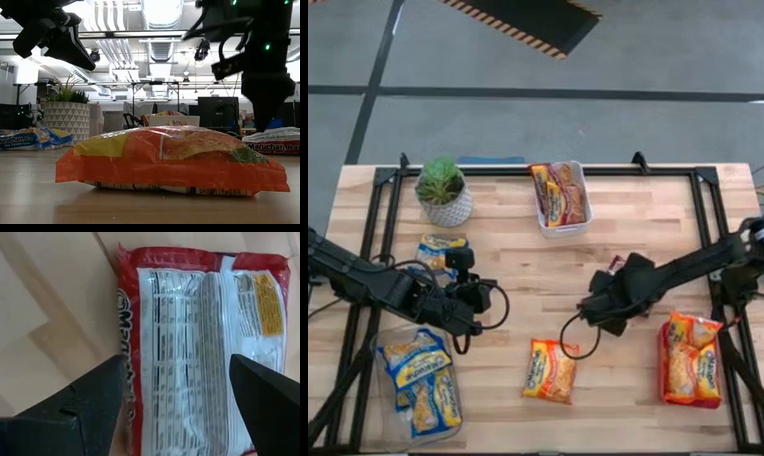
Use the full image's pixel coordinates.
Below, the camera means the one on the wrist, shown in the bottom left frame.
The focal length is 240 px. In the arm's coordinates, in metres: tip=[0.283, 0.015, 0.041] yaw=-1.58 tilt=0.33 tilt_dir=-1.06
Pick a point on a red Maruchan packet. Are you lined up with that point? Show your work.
Red Maruchan packet: pixel (203, 343)
Spot straight below the gripper: (166, 352)
Error right in the image ≈ 0.022 m
Error up in the image ≈ 0.004 m
Image right, in the arm's axes = (cos(yaw), sin(yaw)) = (cos(-1.58), sin(-1.58)) = (-0.009, -1.000)
Image up, in the arm's axes = (-sin(yaw), cos(yaw)) = (1.000, -0.009)
Move = error right · image right + error up · image up = 0.022 · (-0.009, -1.000) + 0.004 · (1.000, -0.009) = (0.004, -0.022) m
Goal = tip + move = (0.283, 0.015) + (0.004, -0.022) = (0.287, -0.007) m
Distance to move = √(0.004² + (-0.022)²) = 0.022 m
Lined up (within 0.02 m)? 0.022 ≥ 0.02, so no
